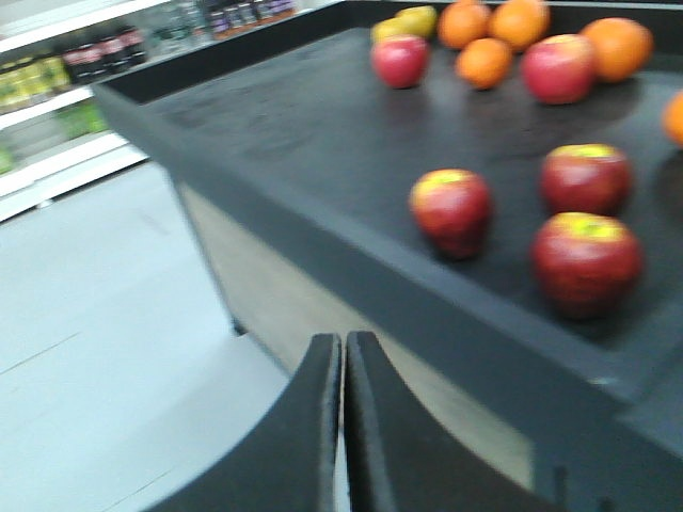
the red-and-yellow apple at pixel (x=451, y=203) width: 7.1 cm
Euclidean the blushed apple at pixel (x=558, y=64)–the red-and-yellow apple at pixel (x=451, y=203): 37.5 cm
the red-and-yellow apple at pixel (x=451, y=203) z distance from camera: 48.6 cm
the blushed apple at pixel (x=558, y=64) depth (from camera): 72.7 cm
